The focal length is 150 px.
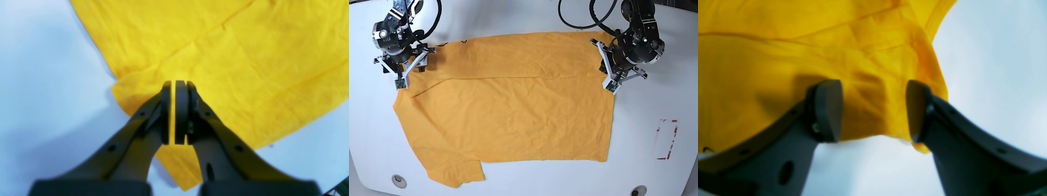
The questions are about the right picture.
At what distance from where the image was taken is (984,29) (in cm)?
22.3

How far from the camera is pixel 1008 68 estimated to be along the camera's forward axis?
0.24 metres

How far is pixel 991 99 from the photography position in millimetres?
234

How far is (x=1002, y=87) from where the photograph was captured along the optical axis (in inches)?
9.38

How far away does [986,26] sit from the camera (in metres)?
0.22

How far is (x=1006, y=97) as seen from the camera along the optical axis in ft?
0.79

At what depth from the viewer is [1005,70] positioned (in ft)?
0.78
